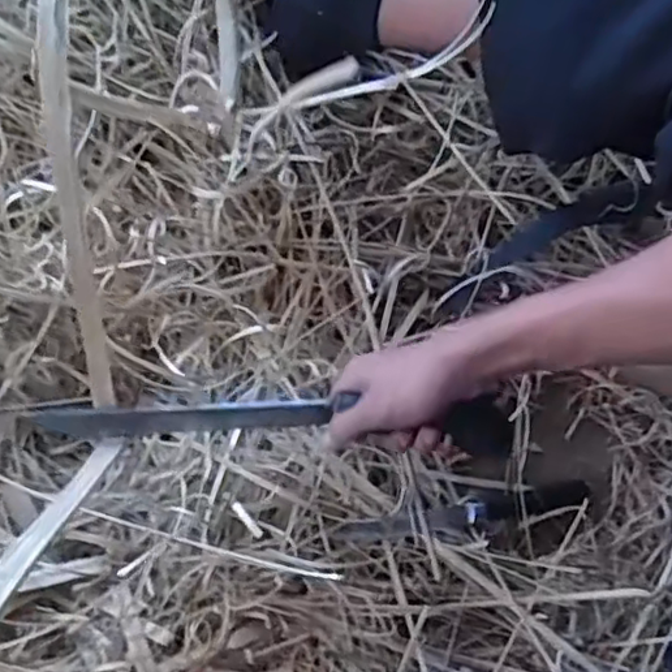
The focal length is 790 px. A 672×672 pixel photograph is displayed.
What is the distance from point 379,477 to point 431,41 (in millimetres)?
348

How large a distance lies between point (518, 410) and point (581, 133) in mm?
234

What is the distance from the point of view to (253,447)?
62.5 centimetres

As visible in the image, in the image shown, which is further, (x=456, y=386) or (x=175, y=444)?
(x=175, y=444)

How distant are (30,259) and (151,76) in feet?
0.61

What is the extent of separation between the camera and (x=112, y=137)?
65.7cm

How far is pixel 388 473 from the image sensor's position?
64.1 centimetres

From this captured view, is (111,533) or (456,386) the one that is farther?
(111,533)

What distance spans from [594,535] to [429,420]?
0.23m

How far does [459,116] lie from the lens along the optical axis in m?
0.69

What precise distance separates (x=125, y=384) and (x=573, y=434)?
15.24 inches

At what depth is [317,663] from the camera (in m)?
0.60

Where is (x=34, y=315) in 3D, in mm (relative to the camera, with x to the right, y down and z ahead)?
(-240, -15, 623)

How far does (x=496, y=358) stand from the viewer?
1.642 ft

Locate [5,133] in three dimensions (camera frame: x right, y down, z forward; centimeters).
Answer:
(-26.3, -15.9, 63.2)

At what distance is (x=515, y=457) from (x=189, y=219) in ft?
1.12

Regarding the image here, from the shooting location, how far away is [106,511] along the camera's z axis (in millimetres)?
610

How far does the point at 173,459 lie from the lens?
625 mm

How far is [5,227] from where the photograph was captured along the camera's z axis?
0.62 meters

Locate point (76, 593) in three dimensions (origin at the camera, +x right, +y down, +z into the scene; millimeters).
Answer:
(-203, 201, 597)
